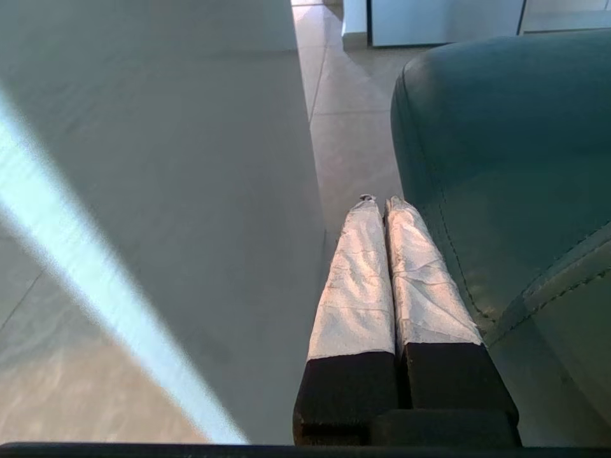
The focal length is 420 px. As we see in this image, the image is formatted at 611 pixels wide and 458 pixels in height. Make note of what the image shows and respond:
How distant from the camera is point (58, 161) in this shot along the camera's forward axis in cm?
23.1

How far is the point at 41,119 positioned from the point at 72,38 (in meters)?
0.052

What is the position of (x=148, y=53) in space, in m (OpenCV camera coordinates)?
(-0.111, -0.127, 0.309)

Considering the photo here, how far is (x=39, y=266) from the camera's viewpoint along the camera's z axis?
3.820ft

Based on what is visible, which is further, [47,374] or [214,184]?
[47,374]

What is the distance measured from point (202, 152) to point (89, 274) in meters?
0.162

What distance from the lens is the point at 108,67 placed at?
0.267 metres

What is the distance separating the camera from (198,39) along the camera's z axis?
1.265 ft

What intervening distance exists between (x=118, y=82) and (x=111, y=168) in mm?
55

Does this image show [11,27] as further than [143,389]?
No

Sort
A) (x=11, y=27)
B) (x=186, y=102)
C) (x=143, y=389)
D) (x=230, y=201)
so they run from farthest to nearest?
1. (x=143, y=389)
2. (x=230, y=201)
3. (x=186, y=102)
4. (x=11, y=27)

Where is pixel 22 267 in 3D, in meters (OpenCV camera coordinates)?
(-0.750, 0.103, 1.172)

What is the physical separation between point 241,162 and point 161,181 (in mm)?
169

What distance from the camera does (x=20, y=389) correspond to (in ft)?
2.982

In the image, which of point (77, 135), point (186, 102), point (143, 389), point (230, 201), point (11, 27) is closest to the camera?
point (11, 27)

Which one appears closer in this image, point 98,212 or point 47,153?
point 47,153

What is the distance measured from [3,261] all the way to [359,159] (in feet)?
3.436

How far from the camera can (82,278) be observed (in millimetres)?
279

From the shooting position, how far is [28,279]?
1.136 metres

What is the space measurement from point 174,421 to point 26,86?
74.3 cm

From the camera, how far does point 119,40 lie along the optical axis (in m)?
0.276

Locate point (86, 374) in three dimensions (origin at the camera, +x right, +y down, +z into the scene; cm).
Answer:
(-45.5, 30.6, 90.7)

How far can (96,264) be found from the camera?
268 millimetres
